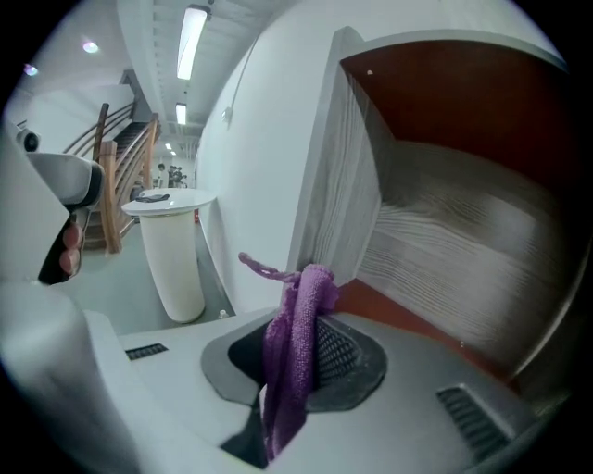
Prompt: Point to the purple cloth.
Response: (295,357)

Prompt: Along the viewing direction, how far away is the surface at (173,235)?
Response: The depth is 0.542 metres.

